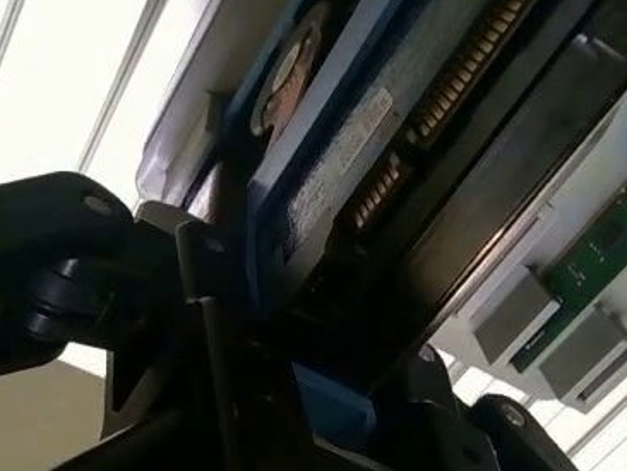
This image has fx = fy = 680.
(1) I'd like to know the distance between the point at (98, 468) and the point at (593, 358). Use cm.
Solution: Approx. 24.7 centimeters
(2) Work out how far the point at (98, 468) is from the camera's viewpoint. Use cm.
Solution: Approx. 6.9 centimeters
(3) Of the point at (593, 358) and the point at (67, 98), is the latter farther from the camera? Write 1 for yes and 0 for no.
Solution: 0
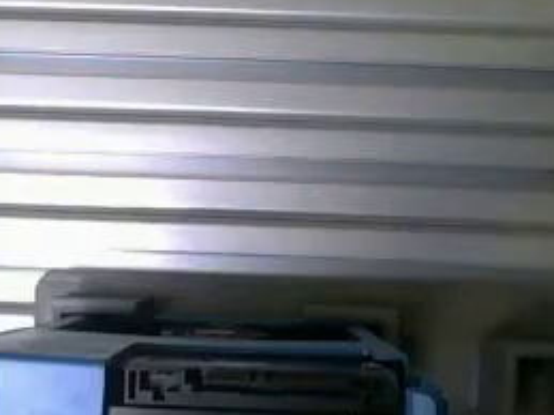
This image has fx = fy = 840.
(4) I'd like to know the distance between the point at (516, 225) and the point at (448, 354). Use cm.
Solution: Approx. 5.9 centimeters
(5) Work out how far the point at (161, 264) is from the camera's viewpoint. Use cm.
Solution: Approx. 34.0 centimeters
